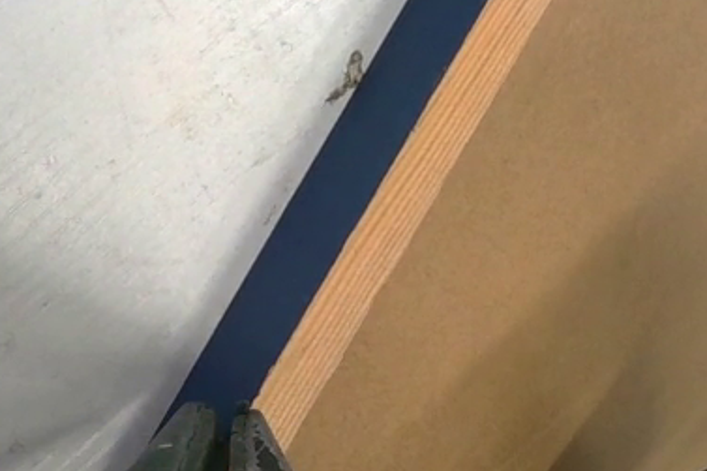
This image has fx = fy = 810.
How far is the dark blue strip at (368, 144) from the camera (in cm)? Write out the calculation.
True size: about 1.3 cm
Edge pixels: (337, 126), (393, 159)
Size in the image = sqrt((393 - 337)^2 + (159 - 126)^2) = 65 px
Distance = focal length * true size / size in the image = 810 * 1.3 / 65 = 16.2 cm
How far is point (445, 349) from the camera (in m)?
0.20
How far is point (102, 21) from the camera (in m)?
0.13
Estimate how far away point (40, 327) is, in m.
0.14
